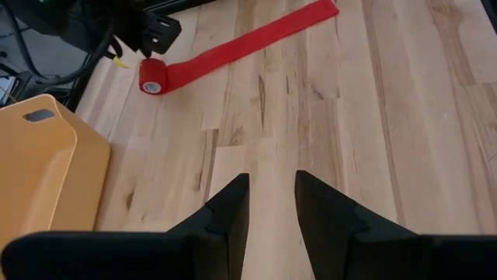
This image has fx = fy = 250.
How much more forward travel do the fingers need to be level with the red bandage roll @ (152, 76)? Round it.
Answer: Around 14in
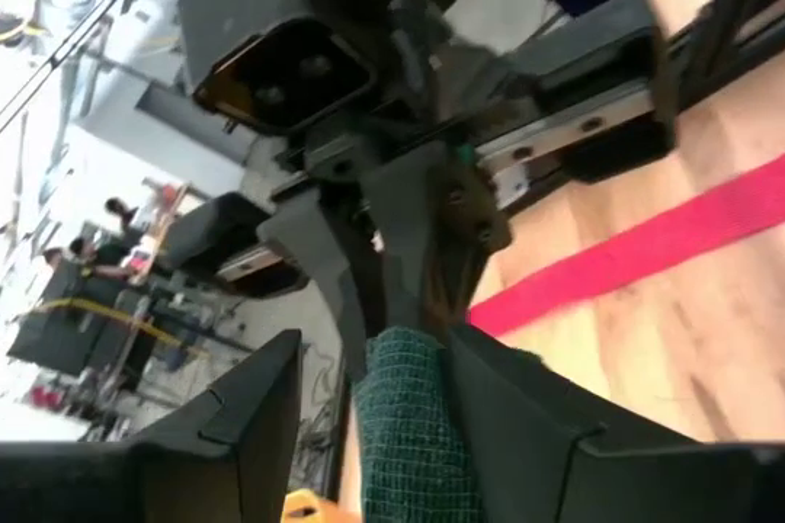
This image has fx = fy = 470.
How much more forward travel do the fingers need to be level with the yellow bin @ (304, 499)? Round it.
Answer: Around 9in
